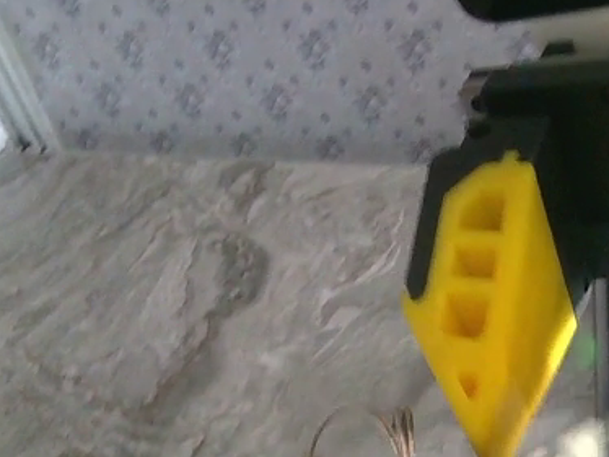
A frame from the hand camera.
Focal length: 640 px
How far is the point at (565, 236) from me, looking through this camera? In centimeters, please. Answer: about 15.2 cm
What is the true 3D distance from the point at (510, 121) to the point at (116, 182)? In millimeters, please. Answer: about 667 mm
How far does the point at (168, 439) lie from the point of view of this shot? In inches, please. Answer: about 18.2 in
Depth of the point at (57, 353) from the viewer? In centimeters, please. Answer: about 55.4 cm
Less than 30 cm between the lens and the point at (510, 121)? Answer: yep
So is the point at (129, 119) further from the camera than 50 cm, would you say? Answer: yep
